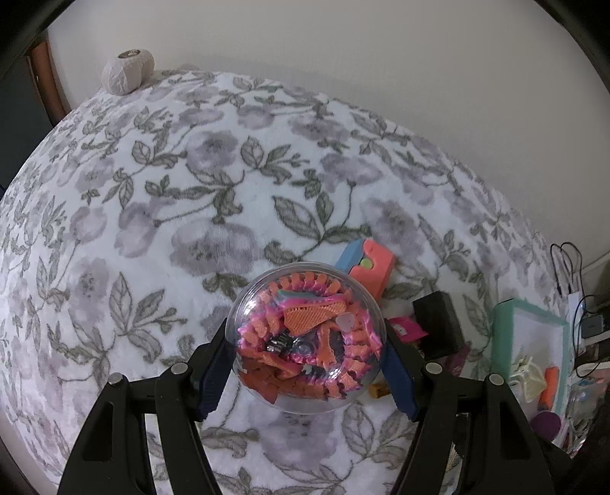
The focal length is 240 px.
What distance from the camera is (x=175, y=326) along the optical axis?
154 mm

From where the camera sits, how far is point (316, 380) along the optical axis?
3.52 inches

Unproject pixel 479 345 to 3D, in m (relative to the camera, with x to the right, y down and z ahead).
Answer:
(0.185, 0.088, 0.184)

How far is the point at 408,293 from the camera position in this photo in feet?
0.635

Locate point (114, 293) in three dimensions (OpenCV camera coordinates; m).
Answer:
(-0.163, 0.027, 0.152)

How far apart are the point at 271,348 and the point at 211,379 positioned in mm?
28

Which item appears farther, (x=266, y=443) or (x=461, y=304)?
(x=461, y=304)

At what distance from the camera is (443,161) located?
0.285m

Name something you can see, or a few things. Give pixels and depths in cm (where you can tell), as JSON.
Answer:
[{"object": "flowered blanket", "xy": [190, 191], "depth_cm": 20.1}, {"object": "clear round capsule", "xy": [305, 304]}]

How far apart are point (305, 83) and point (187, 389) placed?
1.394 ft

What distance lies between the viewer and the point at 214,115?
25.1 cm

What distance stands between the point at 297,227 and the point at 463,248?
19.2 cm

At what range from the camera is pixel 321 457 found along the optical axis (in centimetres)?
13.2

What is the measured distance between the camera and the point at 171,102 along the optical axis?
25.7 centimetres

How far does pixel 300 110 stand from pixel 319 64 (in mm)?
113

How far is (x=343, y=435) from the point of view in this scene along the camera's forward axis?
14.1 centimetres

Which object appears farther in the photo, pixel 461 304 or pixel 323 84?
pixel 323 84

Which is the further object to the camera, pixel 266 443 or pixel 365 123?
pixel 365 123
